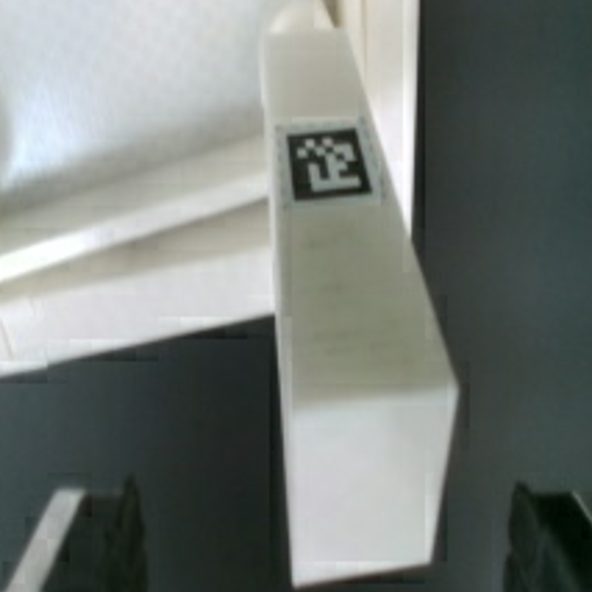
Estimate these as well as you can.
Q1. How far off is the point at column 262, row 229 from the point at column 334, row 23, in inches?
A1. That's roughly 2.4 in.

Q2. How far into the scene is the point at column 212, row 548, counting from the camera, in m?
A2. Estimated at 0.296 m.

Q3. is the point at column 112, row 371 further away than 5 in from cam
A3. Yes

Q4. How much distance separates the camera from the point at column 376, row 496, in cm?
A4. Looks like 8.8 cm.

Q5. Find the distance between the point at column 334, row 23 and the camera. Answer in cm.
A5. Estimated at 19.5 cm.

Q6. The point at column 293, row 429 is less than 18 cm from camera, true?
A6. Yes

